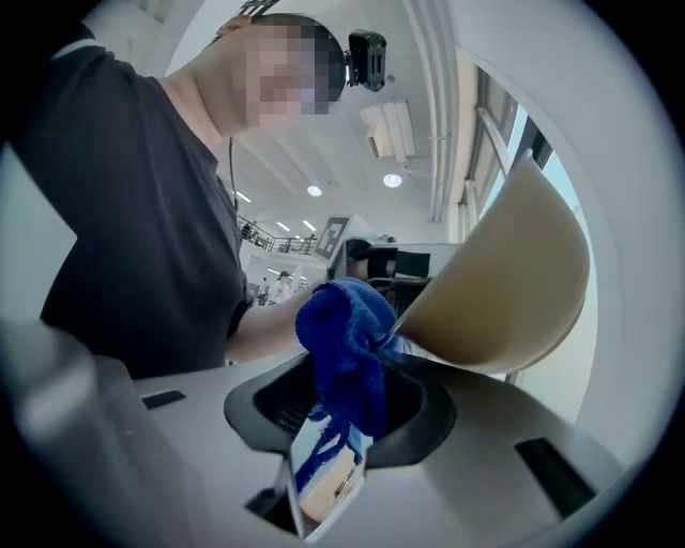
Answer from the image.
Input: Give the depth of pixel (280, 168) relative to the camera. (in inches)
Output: Close to 204.6 in.
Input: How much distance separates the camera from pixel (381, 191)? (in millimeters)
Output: 5570 mm from the camera.
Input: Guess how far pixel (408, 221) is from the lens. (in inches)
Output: Somewhere near 201.9 in.
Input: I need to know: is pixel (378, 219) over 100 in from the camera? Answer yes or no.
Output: yes
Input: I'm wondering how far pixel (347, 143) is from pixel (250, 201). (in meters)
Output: Somewhere around 5.519 m.
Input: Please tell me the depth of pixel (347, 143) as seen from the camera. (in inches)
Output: Somewhere near 158.1 in.
